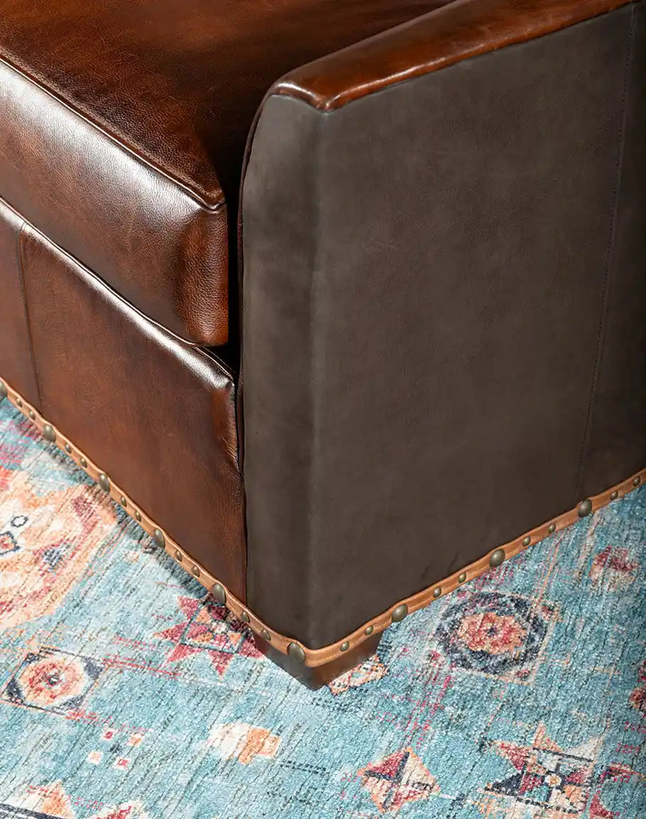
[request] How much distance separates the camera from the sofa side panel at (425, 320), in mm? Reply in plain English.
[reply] Looking through the camera, the sofa side panel at (425, 320) is about 1619 millimetres away.
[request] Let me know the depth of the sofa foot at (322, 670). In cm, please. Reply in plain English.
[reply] The camera sees the sofa foot at (322, 670) at a depth of 176.1 centimetres.
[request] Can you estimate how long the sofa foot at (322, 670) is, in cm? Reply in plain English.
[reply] Lengthwise, the sofa foot at (322, 670) comes in at around 10.4 centimetres.
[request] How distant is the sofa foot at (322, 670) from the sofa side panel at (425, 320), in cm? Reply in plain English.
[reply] Straight-line distance, the sofa side panel at (425, 320) to the sofa foot at (322, 670): 34.9 centimetres.
